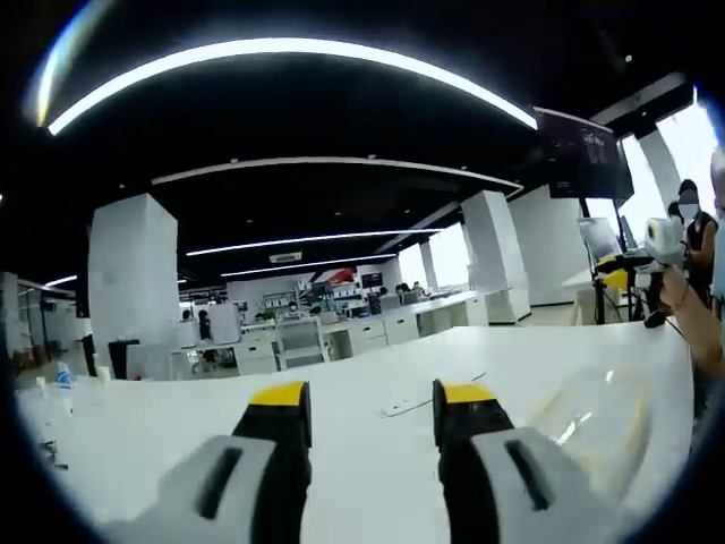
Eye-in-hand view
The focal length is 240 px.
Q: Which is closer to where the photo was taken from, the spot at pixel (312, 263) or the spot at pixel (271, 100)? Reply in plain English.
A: Closer: the spot at pixel (271, 100)
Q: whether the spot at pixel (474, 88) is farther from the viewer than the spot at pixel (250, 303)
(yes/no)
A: no
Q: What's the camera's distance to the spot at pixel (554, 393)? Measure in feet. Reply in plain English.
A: Roughly 1.0 feet.
